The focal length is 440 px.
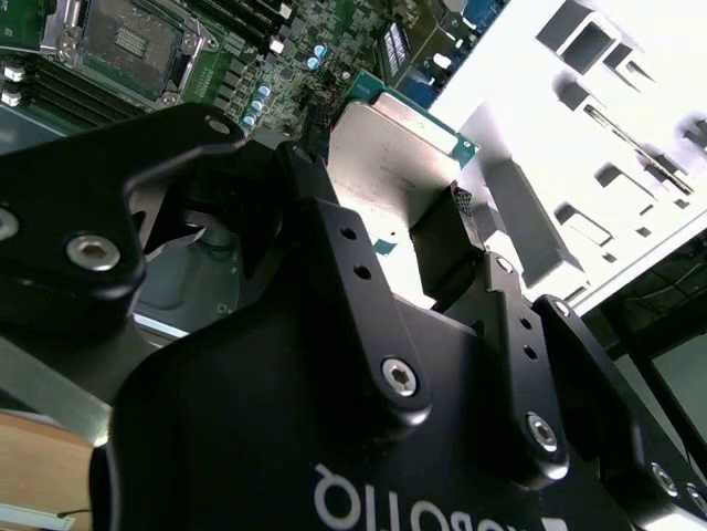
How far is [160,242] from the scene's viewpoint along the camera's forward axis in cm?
10.3

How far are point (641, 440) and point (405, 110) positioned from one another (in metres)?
0.113

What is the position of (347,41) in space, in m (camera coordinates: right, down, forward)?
(-0.002, -0.154, 0.301)

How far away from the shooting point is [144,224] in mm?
91

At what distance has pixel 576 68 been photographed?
298 millimetres

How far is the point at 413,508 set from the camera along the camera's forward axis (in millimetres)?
63

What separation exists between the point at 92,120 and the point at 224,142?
0.954 ft

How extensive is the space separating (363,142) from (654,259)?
441mm

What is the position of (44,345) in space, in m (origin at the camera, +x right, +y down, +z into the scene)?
(-0.044, 0.012, 0.062)

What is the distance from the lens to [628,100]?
339 millimetres

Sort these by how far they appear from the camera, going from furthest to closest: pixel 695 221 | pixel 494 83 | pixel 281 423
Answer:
pixel 695 221, pixel 494 83, pixel 281 423

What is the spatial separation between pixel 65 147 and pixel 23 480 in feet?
4.551

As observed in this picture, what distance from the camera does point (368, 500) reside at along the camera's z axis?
2.38 inches

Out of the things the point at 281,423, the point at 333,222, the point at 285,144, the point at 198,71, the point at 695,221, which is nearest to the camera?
the point at 281,423

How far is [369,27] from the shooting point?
296mm

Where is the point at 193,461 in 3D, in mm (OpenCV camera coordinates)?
(-19, 24, 54)

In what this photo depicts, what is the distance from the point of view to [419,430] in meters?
0.073

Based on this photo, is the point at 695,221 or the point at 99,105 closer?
the point at 99,105

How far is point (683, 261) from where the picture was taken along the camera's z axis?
153.6cm

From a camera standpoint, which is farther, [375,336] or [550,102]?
[550,102]

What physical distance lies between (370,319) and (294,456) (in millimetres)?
25

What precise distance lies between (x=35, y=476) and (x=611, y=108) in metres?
1.400

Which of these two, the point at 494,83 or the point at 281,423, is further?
the point at 494,83
